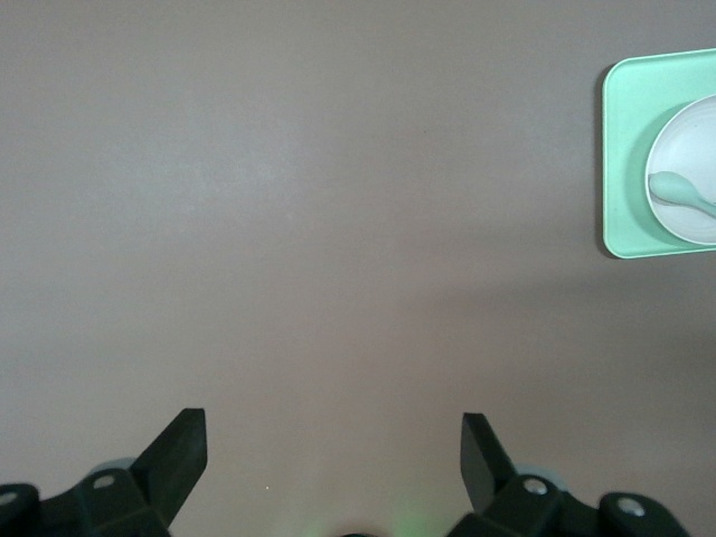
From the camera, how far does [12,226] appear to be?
0.623 meters

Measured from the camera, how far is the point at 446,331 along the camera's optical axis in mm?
641

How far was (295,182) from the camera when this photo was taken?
1.991ft

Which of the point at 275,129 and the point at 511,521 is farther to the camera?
the point at 275,129

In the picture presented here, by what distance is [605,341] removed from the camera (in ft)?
2.102

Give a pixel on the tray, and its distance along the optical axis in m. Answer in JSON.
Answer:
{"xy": [627, 169], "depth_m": 0.594}

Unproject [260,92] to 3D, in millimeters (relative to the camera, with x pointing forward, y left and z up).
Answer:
(586, 138, 246)

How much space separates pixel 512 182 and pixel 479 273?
0.135 meters

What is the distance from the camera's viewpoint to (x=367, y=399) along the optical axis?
2.173 ft

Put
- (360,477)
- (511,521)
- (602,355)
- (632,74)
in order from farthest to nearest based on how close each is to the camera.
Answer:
1. (360,477)
2. (602,355)
3. (632,74)
4. (511,521)

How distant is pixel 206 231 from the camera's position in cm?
62.1

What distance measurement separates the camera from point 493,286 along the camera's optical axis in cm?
62.9

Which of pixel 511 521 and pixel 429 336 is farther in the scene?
pixel 429 336

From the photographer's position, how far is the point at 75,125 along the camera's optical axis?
23.52 inches

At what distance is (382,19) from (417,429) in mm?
588

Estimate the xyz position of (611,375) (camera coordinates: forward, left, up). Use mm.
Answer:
(650, -377, -154)

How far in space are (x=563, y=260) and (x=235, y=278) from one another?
47.5cm

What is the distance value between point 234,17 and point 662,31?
1.853 ft
